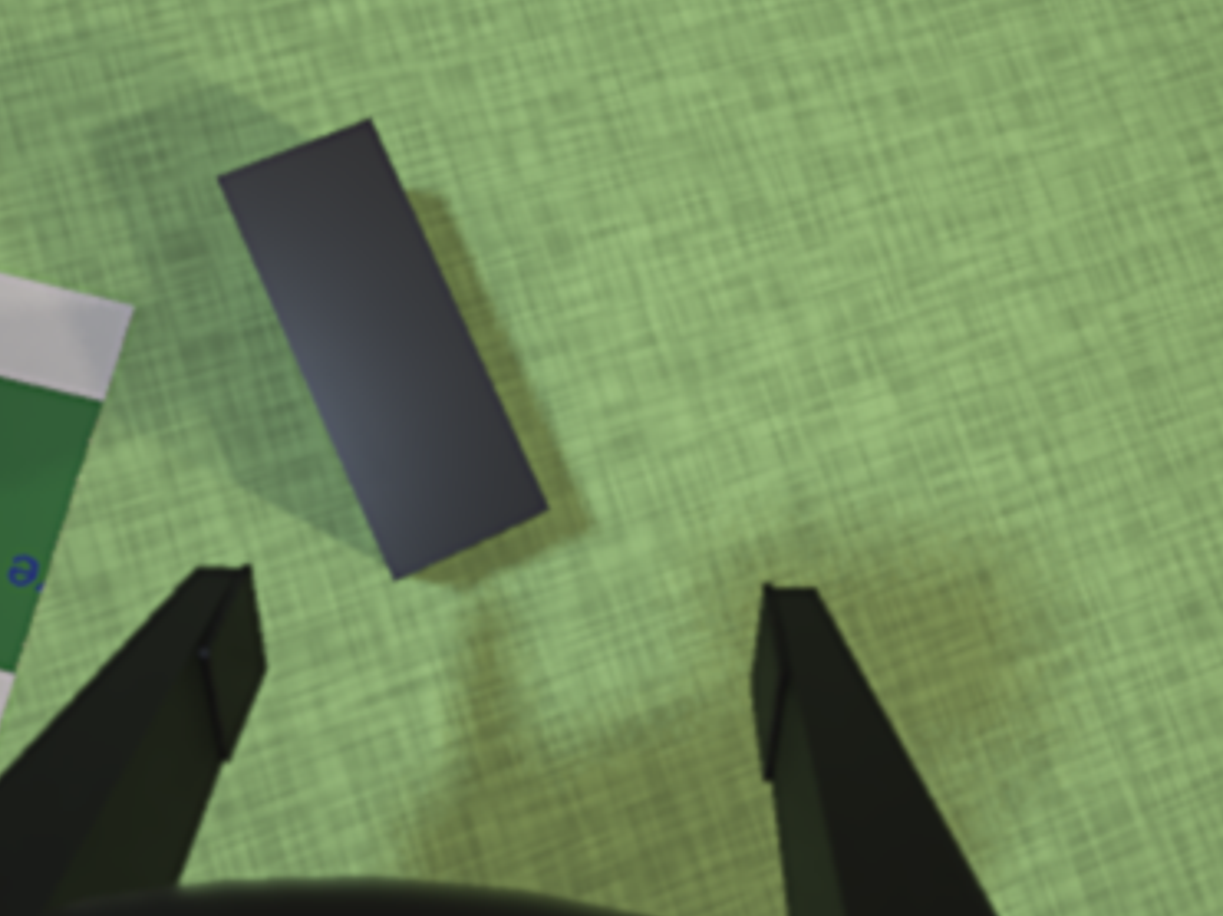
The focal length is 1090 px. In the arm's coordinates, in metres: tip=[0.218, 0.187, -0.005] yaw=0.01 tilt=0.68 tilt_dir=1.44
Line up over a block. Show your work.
Block: at (384, 347)
Where the gripper would land, going straight down: (495, 596)
Gap right in the picture ≈ -0.022 m
Gap up in the picture ≈ 0.042 m
Picture right, in the arm's axes = (cos(yaw), sin(yaw)) = (cos(0.01), sin(0.01)) = (1.000, 0.010)
Picture up, in the arm's axes = (-sin(yaw), cos(yaw)) = (-0.010, 1.000)
Move = gap right * picture right + gap up * picture up = -0.022 * (1.000, 0.010) + 0.042 * (-0.010, 1.000) = (-0.022, 0.042) m
Goal = tip + move = (0.218, 0.187) + (-0.022, 0.042) = (0.196, 0.229) m
Length of the move = sqrt((-0.022)^2 + 0.042^2) = 0.047 m
Already lined up (within 0.02 m)? 0.047 >= 0.02, so no
